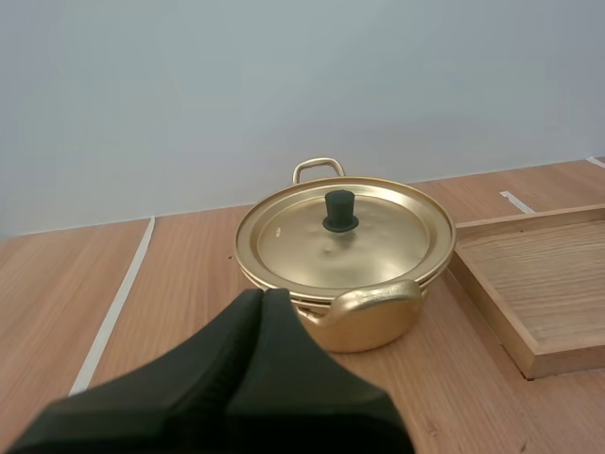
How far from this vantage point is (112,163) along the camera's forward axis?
17.84 inches

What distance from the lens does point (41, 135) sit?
0.427 metres

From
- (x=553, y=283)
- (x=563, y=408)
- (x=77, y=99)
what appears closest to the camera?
(x=563, y=408)

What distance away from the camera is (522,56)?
1.447 feet

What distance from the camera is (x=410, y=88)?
446 millimetres

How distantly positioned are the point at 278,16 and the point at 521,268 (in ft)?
1.145

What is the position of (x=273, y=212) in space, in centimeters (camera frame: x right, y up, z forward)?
(-3.2, 1.2, 33.1)

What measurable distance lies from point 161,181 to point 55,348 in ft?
0.760

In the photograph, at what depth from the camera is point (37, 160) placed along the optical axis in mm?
442

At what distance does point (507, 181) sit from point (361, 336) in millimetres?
359

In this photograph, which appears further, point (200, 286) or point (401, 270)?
point (200, 286)

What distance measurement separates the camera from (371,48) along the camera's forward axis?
16.41 inches

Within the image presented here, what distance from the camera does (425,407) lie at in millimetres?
235

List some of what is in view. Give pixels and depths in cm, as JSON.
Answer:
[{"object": "black knob", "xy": [339, 210], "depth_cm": 27.3}]

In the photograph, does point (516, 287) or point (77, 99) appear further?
point (77, 99)

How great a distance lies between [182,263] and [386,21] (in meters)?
0.347

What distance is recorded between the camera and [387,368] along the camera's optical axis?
263 mm

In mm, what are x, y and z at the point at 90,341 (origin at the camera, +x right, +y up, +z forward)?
(-186, -99, 310)
